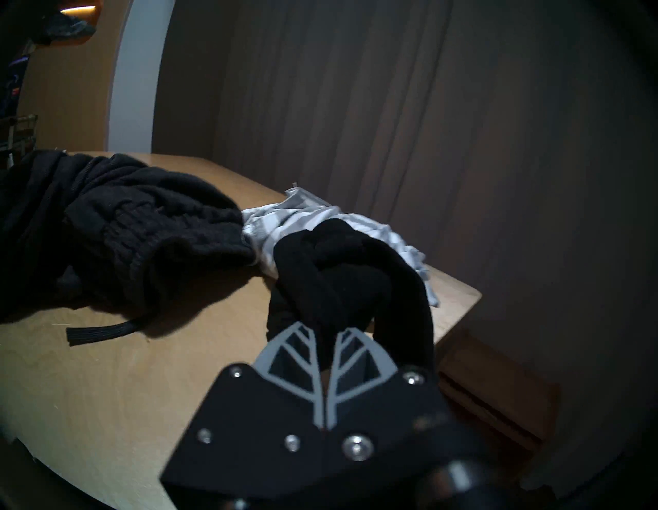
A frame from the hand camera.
nearer the camera, the small black cloth at (342,271) or pixel (109,321): The small black cloth at (342,271)
pixel (271,443) range from camera: 5.2 cm
pixel (290,74) depth value: 128.3 cm
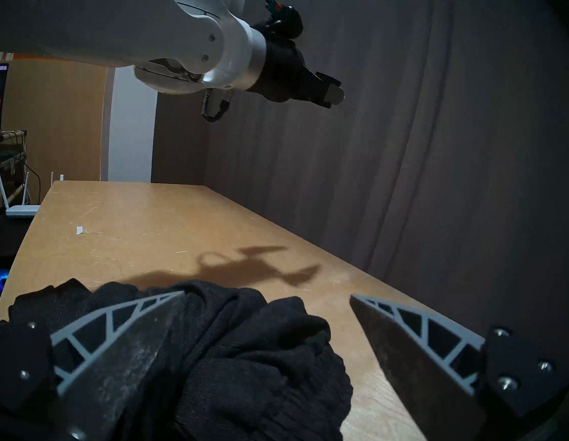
nearer the camera, the ribbed cloth at (228,363) or pixel (345,283): The ribbed cloth at (228,363)
pixel (150,11) range from camera: 14.6 cm
pixel (430,59) depth value: 82.0 cm
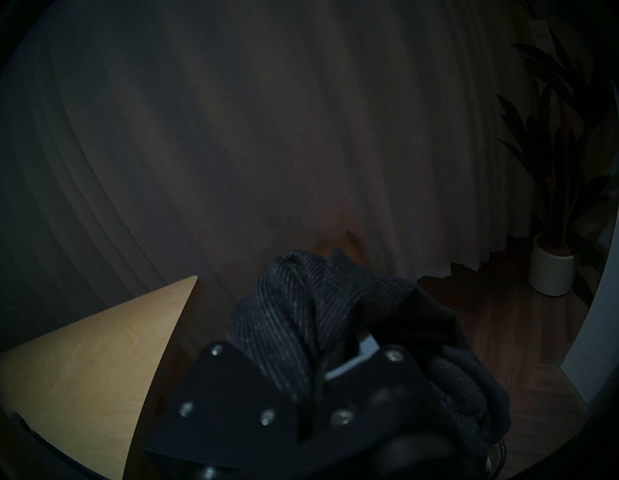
nearer the camera, the ribbed knit at (295,302) or pixel (367,219): The ribbed knit at (295,302)
pixel (455,260) range from camera: 115.0 cm
pixel (437,366) depth value: 8.7 cm
